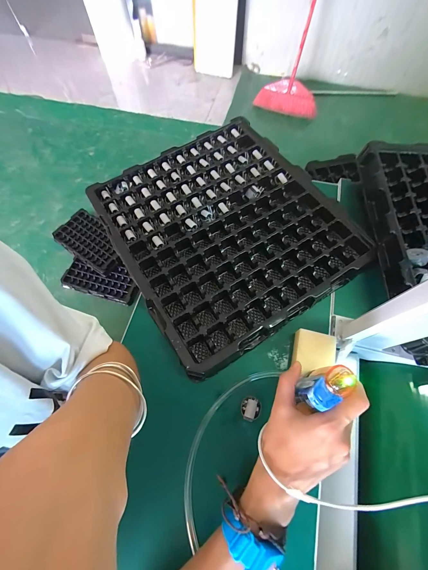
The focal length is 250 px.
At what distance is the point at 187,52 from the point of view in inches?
82.11

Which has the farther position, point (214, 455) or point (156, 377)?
point (156, 377)

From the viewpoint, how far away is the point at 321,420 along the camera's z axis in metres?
0.240

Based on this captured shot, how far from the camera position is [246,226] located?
0.413 metres

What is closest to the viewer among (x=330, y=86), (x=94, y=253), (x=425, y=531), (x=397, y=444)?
(x=425, y=531)

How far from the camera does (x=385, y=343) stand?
0.317 metres

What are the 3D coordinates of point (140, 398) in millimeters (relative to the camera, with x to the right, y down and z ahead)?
(-57, 88, 191)

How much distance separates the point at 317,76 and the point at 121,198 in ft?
7.004

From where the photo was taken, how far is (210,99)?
1.889 meters

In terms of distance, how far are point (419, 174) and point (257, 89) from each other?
1863mm

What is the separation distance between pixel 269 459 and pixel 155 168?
1.622 feet

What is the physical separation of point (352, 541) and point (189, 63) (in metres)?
2.785

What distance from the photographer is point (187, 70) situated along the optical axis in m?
2.007

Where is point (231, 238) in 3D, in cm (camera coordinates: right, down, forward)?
(2.9, -7.8, 40.9)

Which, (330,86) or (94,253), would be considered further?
(330,86)

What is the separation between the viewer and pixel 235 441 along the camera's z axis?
314 millimetres

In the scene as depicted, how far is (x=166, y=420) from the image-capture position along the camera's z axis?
342 mm

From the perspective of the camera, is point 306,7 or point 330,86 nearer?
point 306,7

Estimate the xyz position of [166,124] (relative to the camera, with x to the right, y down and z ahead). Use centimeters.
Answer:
(-33.8, -115.8, 177.4)

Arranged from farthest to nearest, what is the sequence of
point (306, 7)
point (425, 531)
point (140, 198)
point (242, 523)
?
1. point (306, 7)
2. point (140, 198)
3. point (425, 531)
4. point (242, 523)

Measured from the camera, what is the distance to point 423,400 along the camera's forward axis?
358mm

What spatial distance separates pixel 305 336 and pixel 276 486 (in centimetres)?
16.9

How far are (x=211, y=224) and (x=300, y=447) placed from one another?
1.075ft
